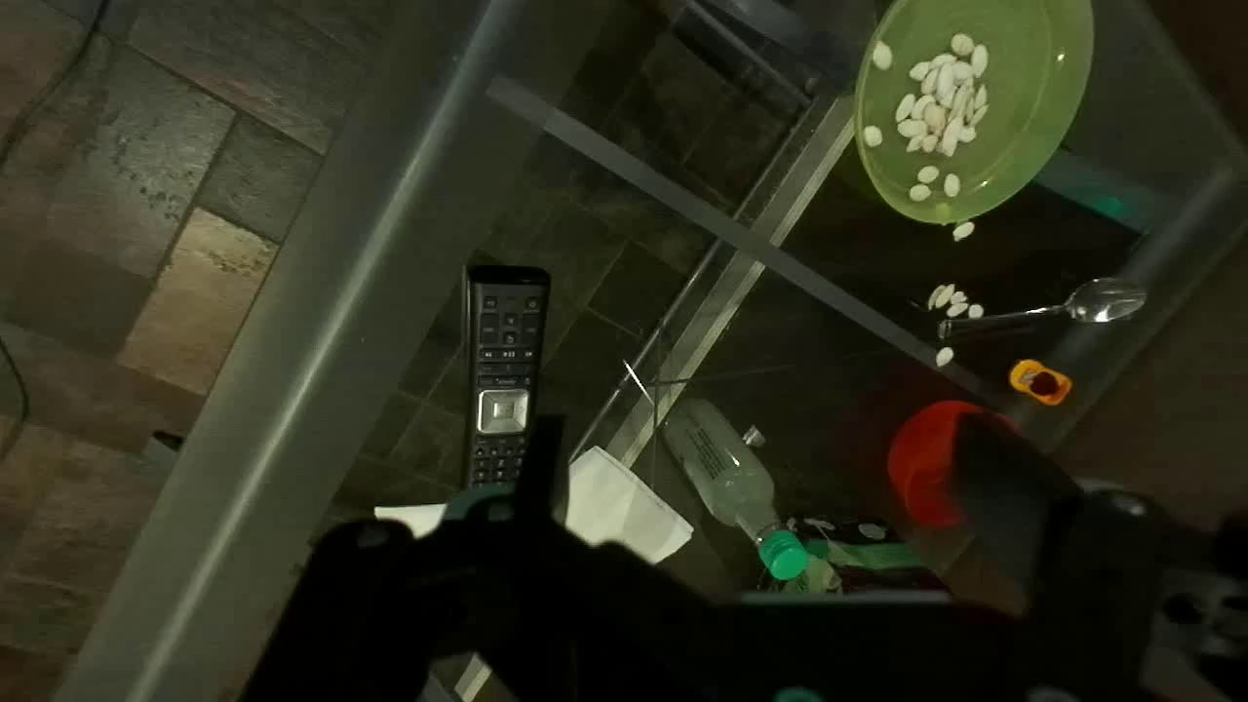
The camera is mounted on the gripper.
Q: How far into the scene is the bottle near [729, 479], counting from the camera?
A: approximately 0.475 m
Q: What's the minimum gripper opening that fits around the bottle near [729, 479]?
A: approximately 0.047 m
